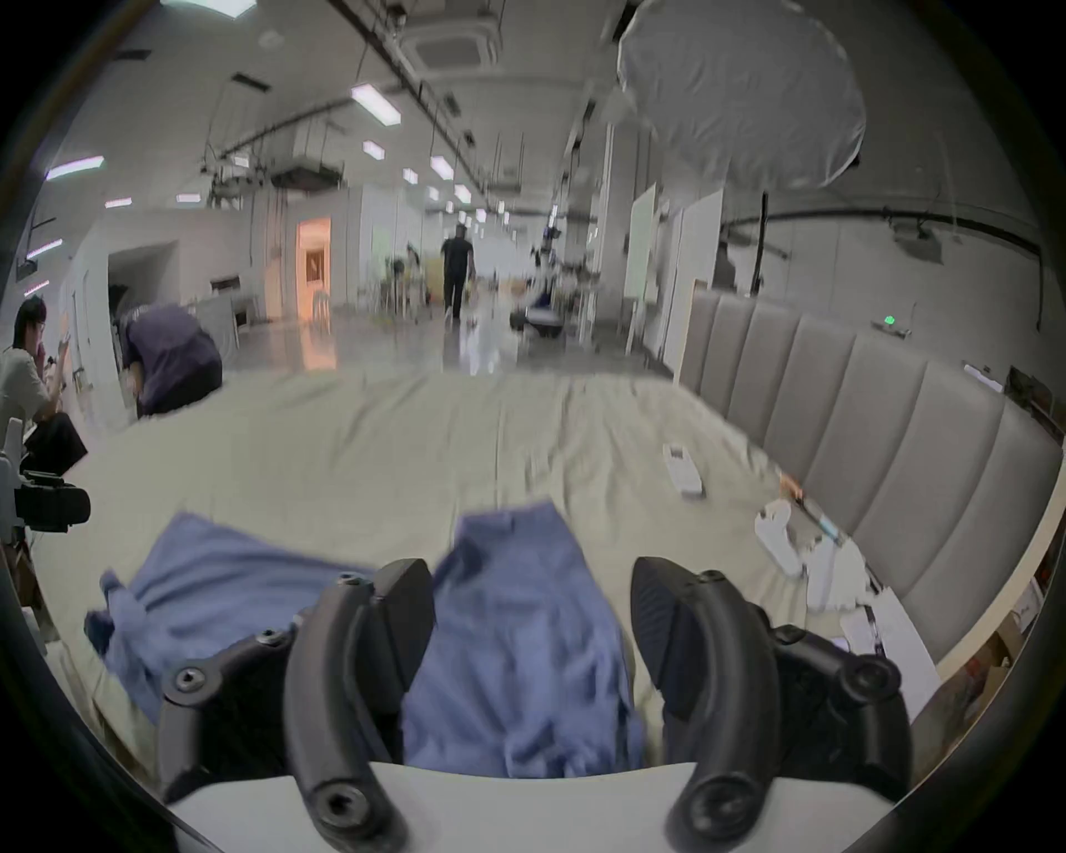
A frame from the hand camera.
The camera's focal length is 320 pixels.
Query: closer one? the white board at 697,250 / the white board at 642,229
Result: The white board at 697,250
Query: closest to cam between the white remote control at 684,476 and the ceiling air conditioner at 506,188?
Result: The white remote control
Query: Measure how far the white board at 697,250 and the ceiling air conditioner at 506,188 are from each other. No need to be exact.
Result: ~558cm
